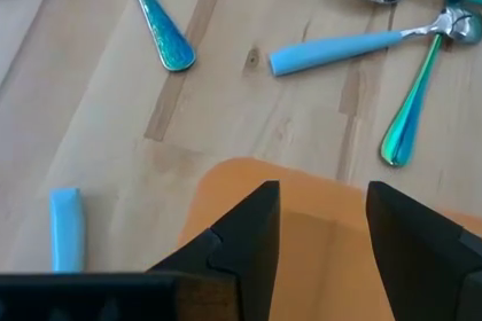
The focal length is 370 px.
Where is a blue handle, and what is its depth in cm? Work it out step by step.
Pixel: (304, 55)
Edges: (271, 64), (400, 31)
Size in the image = √((400 − 271)² + (64 − 31)²) = 133 px
Real size ≈ 8.8 cm
Depth = focal length × real size ÷ size in the image = 370 × 8.8 ÷ 133 = 24.5 cm
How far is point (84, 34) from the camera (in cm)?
23.7
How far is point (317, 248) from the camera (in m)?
0.208
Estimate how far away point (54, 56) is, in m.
0.231
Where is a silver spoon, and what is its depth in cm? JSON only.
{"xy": [460, 23], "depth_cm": 25.3}
